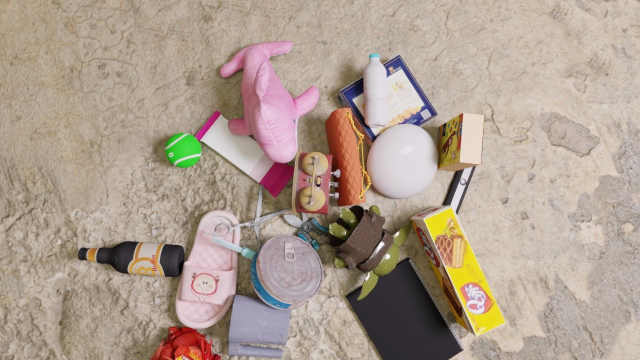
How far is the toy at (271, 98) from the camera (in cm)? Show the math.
Edges: (280, 41), (280, 163)
True span across the line of sight ≈ 22.2 cm
Span in pixels = 163 - 41 = 122 px
Focal length ≈ 460 px
Depth = focal length · true span / span in pixels = 460 · 22.2 / 122 = 83.7 cm
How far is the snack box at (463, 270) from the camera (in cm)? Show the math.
Edges: (428, 208), (485, 332)
True span across the line of sight ≈ 25.6 cm
Span in pixels = √((485 - 428)² + (332 - 208)²) = 136 px
Depth = focal length · true span / span in pixels = 460 · 25.6 / 136 = 86.6 cm
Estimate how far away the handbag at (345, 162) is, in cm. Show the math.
Edges: (341, 108), (357, 204)
True span across the line of sight ≈ 18.4 cm
Span in pixels = √((357 - 341)² + (204 - 108)²) = 97 px
Depth = focal length · true span / span in pixels = 460 · 18.4 / 97 = 87.3 cm
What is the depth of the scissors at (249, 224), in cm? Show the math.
Edges: (205, 234), (263, 186)
True span across the line of sight ≈ 14.1 cm
Span in pixels = √((263 - 205)² + (234 - 186)²) = 75 px
Depth = focal length · true span / span in pixels = 460 · 14.1 / 75 = 86.5 cm
